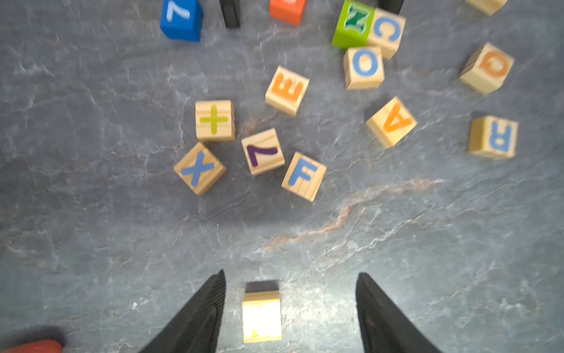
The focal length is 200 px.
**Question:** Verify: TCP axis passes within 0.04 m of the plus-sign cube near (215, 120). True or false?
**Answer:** False

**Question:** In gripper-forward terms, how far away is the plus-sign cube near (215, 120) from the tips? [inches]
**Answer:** 4.2 in

